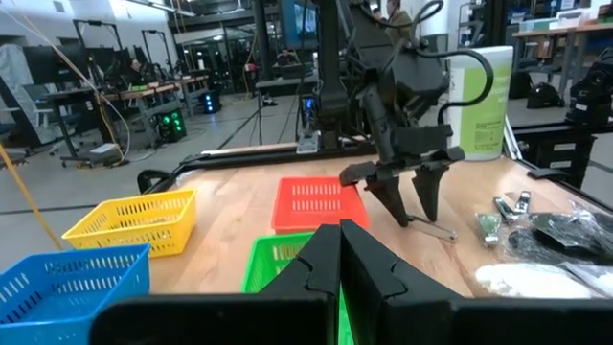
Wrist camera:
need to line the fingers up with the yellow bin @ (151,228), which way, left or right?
left
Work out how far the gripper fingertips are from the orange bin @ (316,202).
35.5 cm
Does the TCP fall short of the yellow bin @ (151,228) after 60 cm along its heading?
nope
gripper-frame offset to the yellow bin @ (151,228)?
21.6 cm left, 14.6 cm down and 25.7 cm forward
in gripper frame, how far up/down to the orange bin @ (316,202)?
14.0 cm down
